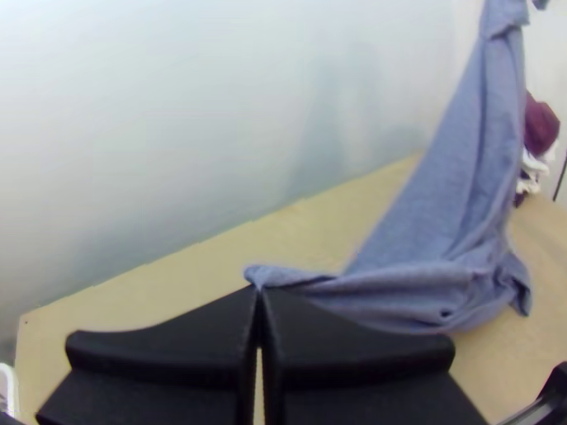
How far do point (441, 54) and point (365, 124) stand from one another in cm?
48.5

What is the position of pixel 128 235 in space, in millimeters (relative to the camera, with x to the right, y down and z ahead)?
(-338, 50, 556)

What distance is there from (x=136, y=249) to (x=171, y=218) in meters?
0.111

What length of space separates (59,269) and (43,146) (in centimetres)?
28.4

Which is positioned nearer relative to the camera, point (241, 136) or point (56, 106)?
point (56, 106)

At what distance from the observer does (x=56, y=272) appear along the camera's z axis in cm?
48.6

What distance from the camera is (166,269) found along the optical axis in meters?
0.459

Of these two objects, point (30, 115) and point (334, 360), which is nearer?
point (334, 360)

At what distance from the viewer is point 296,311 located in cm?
7.1

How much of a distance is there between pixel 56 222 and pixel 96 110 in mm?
249

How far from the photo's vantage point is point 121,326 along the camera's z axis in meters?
0.356

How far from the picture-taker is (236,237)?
20.45 inches

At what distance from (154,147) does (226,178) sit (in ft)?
0.586

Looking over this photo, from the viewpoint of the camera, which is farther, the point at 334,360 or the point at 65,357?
the point at 65,357

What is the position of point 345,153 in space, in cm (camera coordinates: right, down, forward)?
(17.6, -16.4, 78.0)

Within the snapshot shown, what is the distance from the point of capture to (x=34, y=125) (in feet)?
1.163

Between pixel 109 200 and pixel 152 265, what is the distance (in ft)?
0.564

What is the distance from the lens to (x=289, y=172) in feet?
2.318

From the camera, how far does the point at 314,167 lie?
745 mm

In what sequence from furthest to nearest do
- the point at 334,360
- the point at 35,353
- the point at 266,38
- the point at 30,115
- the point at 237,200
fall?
the point at 237,200, the point at 266,38, the point at 30,115, the point at 35,353, the point at 334,360

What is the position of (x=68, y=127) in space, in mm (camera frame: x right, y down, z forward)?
(-392, -161, 398)

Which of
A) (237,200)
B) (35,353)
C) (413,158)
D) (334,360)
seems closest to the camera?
(334,360)

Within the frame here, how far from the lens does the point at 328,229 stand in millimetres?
517
